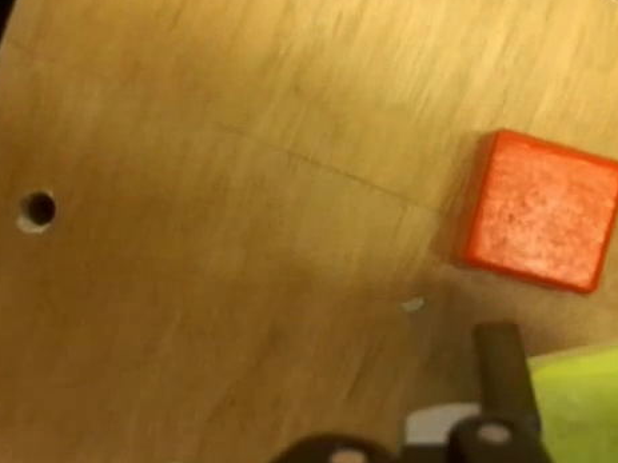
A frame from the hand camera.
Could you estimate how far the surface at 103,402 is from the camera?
272mm.
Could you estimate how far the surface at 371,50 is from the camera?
270mm.
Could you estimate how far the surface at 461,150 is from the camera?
269mm.
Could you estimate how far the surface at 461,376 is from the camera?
268mm.
